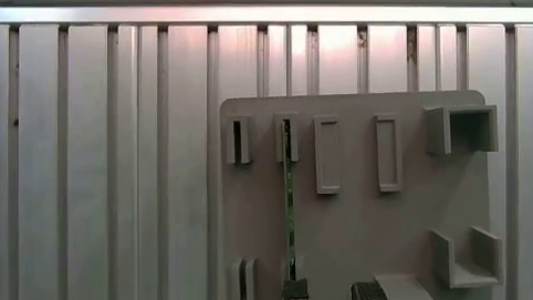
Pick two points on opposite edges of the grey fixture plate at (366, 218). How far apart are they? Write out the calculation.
Actual size ≈ 20.6 cm
Opposite edges: (223, 238), (487, 228)
Size in the image = sqrt((487 - 223)^2 + (238 - 228)^2) = 264 px
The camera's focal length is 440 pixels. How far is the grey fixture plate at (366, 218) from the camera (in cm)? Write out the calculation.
Distance = focal length * actual size / size in the image = 440 * 20.6 / 264 = 34.3 cm
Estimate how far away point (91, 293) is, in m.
0.344
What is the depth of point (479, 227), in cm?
34.0
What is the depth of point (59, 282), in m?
0.344
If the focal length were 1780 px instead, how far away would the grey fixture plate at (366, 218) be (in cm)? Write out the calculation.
Distance = focal length * actual size / size in the image = 1780 * 20.6 / 264 = 138.9 cm
